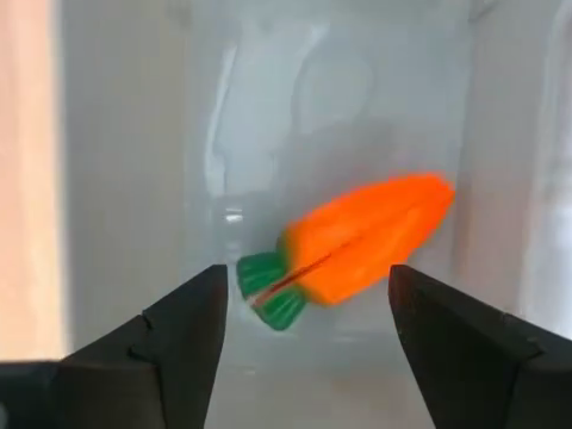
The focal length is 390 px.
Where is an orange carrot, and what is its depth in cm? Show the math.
Position in the image: (371, 232)
Edges: (248, 301), (452, 184)
Size in pixels = sqrt((452 - 248)^2 + (301 - 184)^2) = 235 px
Real size: about 9.3 cm
Distance = focal length * real size / size in pixels = 390 * 9.3 / 235 = 15.4 cm
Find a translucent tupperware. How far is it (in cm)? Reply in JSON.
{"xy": [131, 142], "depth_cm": 18.4}
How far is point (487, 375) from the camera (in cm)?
6.6
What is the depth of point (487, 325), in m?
0.070
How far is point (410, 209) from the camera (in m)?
0.145
